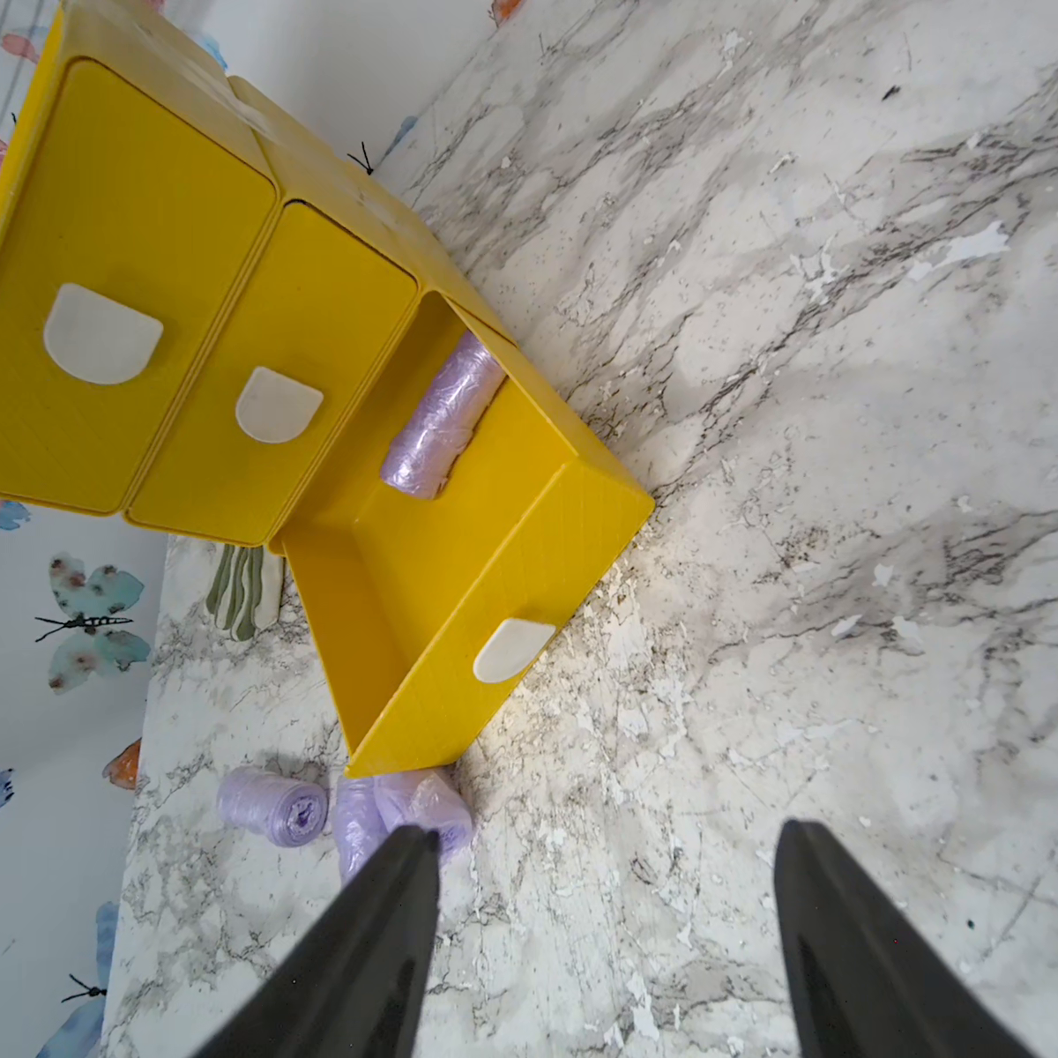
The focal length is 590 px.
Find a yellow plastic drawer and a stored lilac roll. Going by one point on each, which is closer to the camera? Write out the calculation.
Yellow plastic drawer: pixel (324, 302), depth ≈ 28.9 cm
Stored lilac roll: pixel (430, 443), depth ≈ 35.0 cm
Comparison: 28.9 < 35.0
Closer to the camera: yellow plastic drawer
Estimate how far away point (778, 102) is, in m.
0.293
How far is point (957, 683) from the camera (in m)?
0.197
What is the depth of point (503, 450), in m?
0.354
